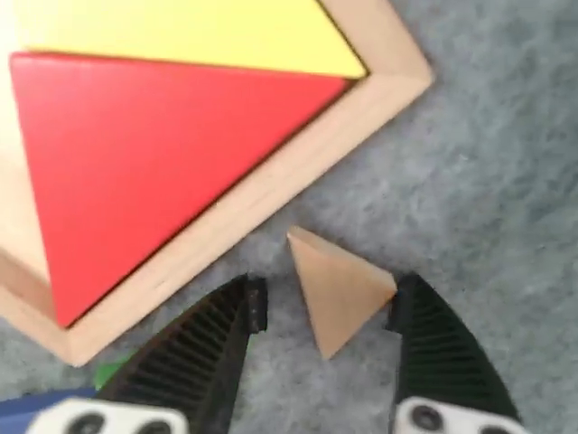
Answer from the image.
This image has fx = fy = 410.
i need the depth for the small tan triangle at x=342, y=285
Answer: Roughly 11.0 cm from the viewpoint.
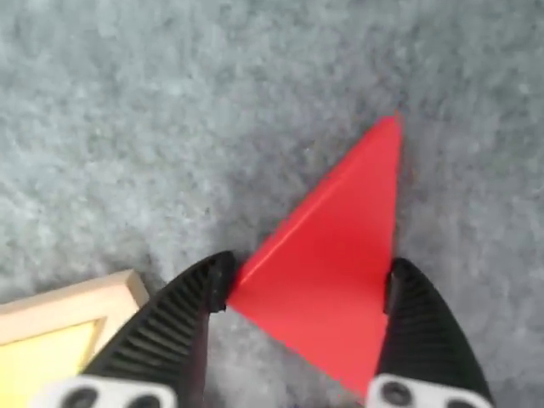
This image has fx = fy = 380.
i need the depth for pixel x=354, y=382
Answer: Roughly 12.5 cm from the viewpoint.
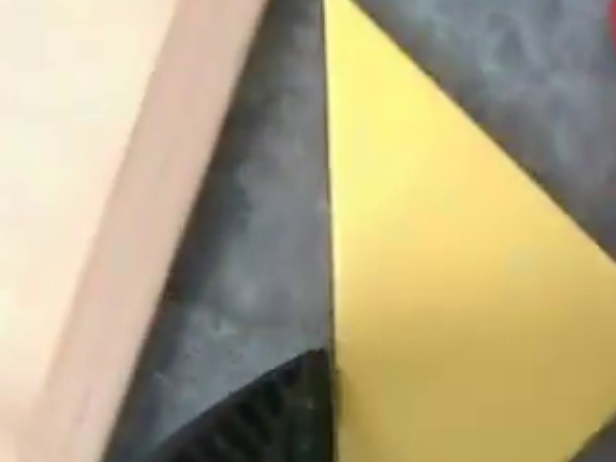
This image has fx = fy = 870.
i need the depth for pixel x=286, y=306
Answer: Roughly 12.8 cm from the viewpoint.
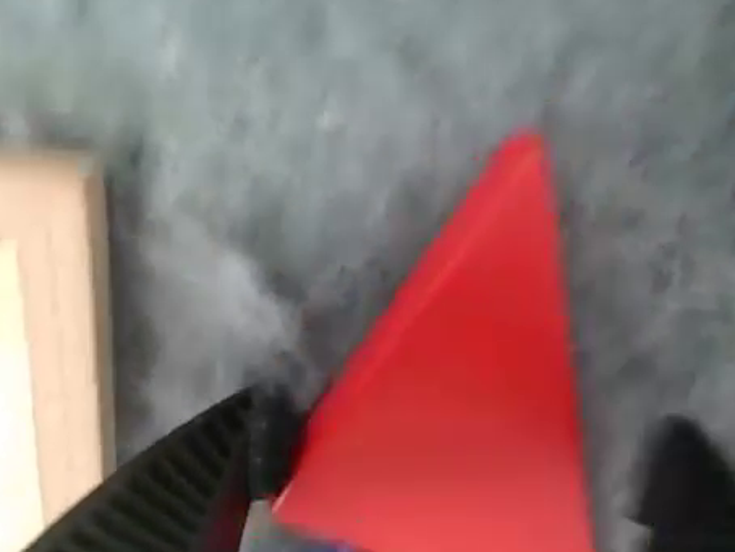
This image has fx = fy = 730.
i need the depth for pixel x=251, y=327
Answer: Roughly 11.0 cm from the viewpoint.
